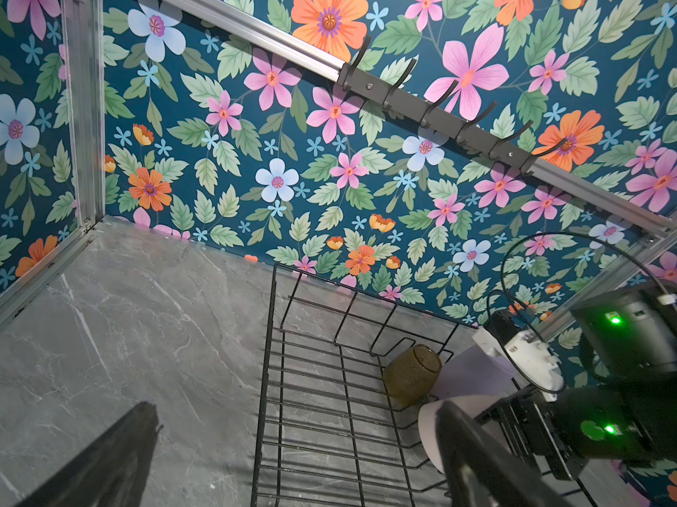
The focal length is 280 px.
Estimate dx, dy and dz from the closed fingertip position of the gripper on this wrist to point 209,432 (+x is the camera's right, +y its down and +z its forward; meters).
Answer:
(-0.152, 0.164, 0.249)

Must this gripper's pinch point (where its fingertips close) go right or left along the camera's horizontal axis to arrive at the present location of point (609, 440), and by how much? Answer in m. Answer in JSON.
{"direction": "right", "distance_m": 0.242}

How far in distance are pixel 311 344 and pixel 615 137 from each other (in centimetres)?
68.7

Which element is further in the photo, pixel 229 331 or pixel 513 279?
pixel 513 279

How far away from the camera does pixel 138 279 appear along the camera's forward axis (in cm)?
45.4

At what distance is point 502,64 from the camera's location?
1.723ft

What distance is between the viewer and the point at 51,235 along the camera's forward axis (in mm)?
460

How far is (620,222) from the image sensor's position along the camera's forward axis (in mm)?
744

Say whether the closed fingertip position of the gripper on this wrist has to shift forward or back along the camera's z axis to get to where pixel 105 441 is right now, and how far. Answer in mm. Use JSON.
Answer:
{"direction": "back", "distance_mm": 26}

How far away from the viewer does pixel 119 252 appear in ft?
1.56

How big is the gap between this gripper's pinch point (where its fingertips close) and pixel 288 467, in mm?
342

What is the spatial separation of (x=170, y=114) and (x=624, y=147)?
87.0 cm

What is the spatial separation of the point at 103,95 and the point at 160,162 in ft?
0.43

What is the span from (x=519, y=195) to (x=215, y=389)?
703mm

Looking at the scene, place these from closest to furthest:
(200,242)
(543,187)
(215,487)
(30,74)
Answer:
(215,487), (30,74), (200,242), (543,187)

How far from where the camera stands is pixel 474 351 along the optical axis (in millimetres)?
492

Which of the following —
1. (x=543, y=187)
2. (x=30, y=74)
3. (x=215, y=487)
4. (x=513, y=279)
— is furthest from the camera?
(x=513, y=279)

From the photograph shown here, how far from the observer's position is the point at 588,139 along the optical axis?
0.62 metres

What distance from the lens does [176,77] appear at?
17.93 inches

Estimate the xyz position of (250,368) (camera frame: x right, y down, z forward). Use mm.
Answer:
(-143, 172, 434)

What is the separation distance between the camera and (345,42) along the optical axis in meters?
0.47

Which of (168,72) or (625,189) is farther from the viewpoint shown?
(625,189)

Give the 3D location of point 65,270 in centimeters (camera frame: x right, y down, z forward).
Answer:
(-44.5, 2.6, 40.1)

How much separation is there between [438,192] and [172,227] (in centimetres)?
59.2

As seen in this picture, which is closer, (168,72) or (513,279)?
(168,72)

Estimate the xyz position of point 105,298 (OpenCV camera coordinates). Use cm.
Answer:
(-37.3, 6.7, 40.1)

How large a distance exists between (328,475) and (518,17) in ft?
2.26
